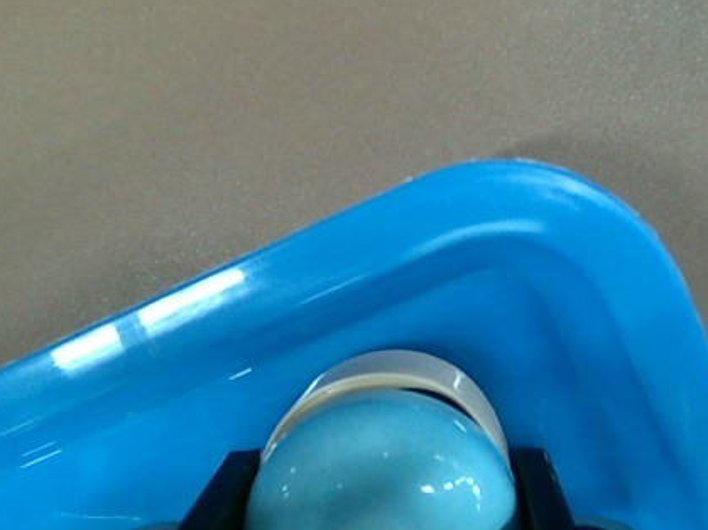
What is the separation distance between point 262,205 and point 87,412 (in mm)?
62

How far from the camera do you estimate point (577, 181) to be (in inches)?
4.54

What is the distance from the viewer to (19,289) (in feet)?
0.599

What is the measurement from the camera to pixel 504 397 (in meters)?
0.153

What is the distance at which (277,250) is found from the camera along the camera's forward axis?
0.420ft

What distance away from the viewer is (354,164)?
157 millimetres

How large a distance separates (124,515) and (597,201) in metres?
0.144

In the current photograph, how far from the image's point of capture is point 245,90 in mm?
161

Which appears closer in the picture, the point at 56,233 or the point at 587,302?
the point at 587,302

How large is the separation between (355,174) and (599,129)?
0.189 ft

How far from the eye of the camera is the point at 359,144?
0.512 feet

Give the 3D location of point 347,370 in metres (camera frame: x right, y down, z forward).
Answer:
(-0.001, 0.024, 0.153)

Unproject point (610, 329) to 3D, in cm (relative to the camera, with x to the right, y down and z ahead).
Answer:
(4.9, 1.3, 12.1)

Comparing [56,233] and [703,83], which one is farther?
[56,233]

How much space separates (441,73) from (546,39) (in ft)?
0.082

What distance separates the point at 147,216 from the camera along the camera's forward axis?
17.1cm

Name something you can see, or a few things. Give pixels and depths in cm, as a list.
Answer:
- bell (386, 498): 12.1 cm
